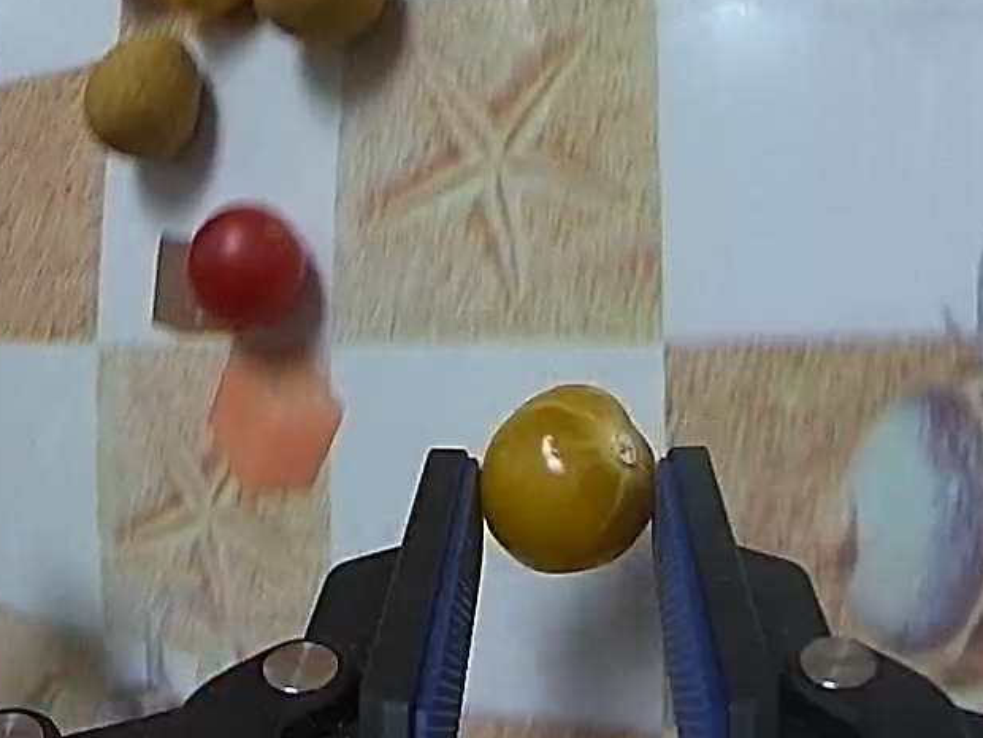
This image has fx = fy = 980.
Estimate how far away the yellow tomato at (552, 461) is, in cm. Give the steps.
True size ≈ 2.2 cm
Edges: (518, 408), (615, 557)
Size in the image = √((615 − 518)² + (557 − 408)²) = 178 px
Depth = focal length × true size / size in the image = 980 × 2.2 / 178 = 12.1 cm
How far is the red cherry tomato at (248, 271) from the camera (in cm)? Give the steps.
True size ≈ 2.2 cm
Edges: (212, 217), (278, 316)
Size in the image = √((278 − 212)² + (316 − 217)²) = 119 px
Depth = focal length × true size / size in the image = 980 × 2.2 / 119 = 18.1 cm
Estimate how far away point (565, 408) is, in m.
0.120
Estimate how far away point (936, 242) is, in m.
0.145
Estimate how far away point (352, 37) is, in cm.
18.5
